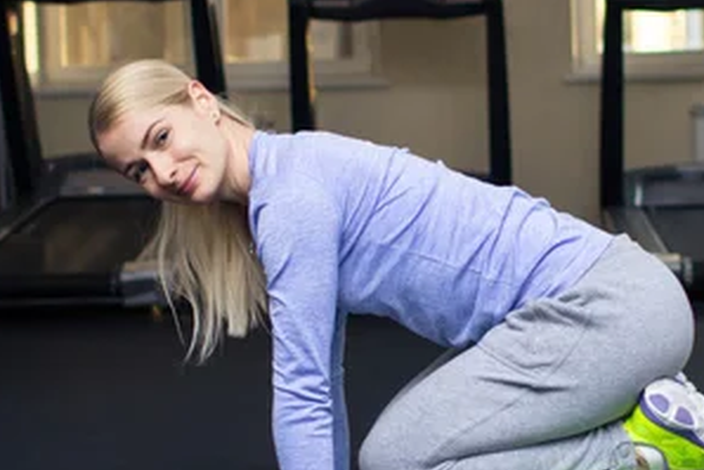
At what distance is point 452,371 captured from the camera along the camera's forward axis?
1969 mm

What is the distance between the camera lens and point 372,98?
22.5 feet

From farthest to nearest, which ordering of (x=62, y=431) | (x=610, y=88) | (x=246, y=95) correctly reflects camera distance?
(x=246, y=95) → (x=610, y=88) → (x=62, y=431)

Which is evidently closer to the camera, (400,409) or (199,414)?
(400,409)

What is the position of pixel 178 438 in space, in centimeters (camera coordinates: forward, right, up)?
(316, -37, -44)

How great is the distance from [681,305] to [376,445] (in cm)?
47

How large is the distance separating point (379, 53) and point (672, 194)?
166 cm

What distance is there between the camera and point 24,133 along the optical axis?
6.06 metres

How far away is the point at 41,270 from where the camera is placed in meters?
5.16

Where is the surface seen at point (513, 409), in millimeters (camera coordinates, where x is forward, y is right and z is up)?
(1936, 218, -235)

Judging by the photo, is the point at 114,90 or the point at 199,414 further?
the point at 199,414

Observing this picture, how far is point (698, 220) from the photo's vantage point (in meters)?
5.70

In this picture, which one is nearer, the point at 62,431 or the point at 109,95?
the point at 109,95

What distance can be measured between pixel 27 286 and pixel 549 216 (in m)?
3.31

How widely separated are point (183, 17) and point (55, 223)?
1749 mm

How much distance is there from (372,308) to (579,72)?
494 centimetres

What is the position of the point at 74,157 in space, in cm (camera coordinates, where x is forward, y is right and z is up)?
(618, -117, 33)

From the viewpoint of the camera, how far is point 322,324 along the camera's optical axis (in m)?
1.86

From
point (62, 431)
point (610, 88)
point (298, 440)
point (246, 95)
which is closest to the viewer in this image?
point (298, 440)

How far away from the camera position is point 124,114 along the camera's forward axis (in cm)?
188

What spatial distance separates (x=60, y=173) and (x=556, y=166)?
2294mm

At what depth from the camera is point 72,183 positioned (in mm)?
6083

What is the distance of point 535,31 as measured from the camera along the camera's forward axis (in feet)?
22.2
